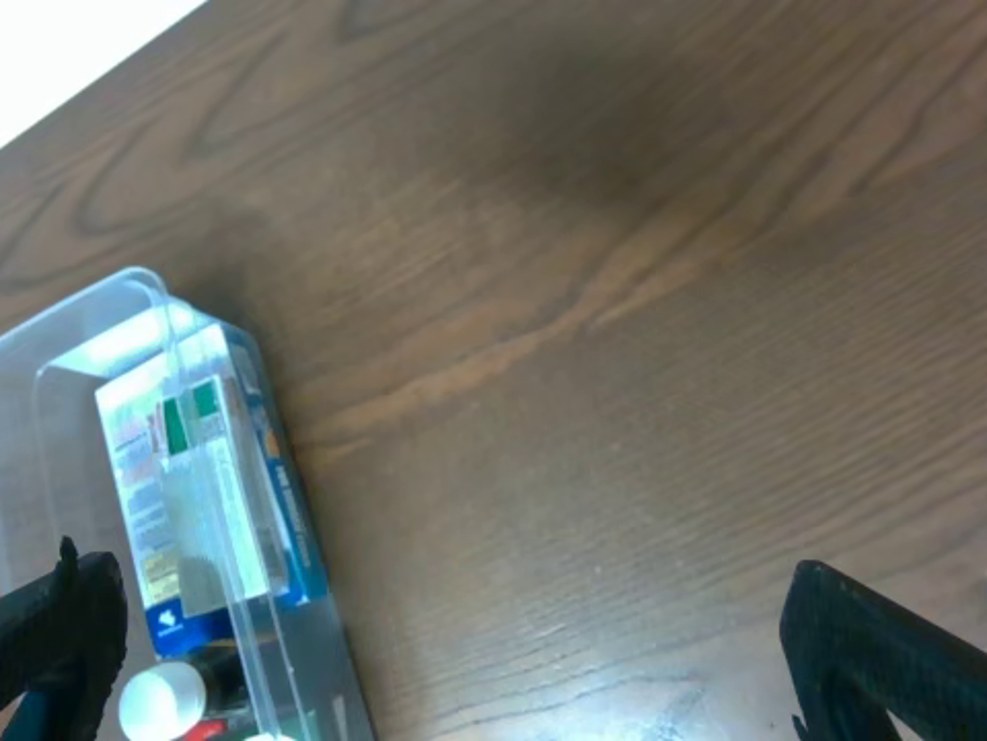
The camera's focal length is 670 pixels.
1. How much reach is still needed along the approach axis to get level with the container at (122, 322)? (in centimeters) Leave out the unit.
27.1
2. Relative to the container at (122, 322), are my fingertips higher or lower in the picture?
lower
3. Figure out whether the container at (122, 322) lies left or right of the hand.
left
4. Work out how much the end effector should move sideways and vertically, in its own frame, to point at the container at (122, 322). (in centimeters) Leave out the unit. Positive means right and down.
[-18.4, 5.8]
